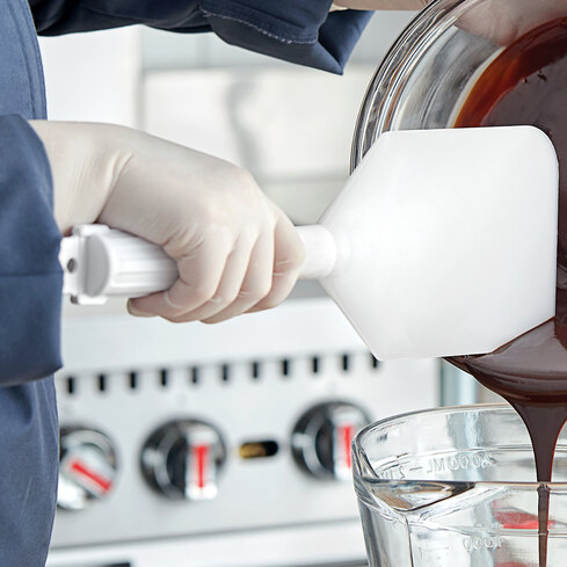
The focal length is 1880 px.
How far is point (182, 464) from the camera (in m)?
1.472
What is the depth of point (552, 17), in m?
1.008
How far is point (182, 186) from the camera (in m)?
0.852
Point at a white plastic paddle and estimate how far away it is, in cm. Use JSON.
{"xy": [401, 245], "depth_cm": 89.5}
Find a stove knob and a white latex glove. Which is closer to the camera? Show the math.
Stove knob: at (184, 459), depth ≈ 146.8 cm
White latex glove: at (177, 218), depth ≈ 83.7 cm
Comparison: 83.7 < 146.8
Closer: white latex glove
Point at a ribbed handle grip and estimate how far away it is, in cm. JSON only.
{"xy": [148, 262], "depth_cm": 83.3}
